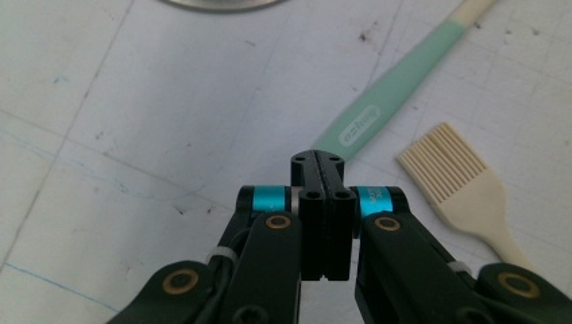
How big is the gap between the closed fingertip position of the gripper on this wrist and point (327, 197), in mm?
32

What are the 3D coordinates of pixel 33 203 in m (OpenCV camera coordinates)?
(-0.121, 0.020, 0.139)

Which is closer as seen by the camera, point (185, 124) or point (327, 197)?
point (327, 197)

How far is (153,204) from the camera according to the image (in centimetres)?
14.0

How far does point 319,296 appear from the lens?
137mm

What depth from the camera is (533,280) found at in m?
0.06

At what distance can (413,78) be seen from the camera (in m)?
0.14

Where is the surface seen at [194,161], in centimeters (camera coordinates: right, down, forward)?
(-4.4, 0.0, 14.2)

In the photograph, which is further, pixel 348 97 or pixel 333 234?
pixel 348 97

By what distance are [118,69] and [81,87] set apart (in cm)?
2.0

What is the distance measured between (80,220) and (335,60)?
5.75 inches

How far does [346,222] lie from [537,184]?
0.12m

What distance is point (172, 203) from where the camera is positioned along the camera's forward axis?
14.0cm

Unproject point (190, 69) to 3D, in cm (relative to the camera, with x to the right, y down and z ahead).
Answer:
(-4.7, -4.6, 14.5)

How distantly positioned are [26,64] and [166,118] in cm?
7.5

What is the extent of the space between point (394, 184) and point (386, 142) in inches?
0.82

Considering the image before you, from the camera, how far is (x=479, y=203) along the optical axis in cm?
13.7

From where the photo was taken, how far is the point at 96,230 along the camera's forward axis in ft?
0.45

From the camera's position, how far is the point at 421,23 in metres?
0.15

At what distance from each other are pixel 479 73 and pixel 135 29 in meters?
0.17

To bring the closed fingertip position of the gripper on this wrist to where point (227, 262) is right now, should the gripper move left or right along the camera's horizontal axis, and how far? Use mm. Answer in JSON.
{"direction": "left", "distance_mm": 23}

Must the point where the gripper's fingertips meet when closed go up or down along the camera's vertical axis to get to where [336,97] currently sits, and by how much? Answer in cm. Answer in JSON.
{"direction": "up", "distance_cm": 3.9}

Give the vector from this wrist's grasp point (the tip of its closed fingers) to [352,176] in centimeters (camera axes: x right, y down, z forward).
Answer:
(2.3, 0.0, 2.8)

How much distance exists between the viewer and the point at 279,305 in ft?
0.16

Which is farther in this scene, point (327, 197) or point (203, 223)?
point (203, 223)
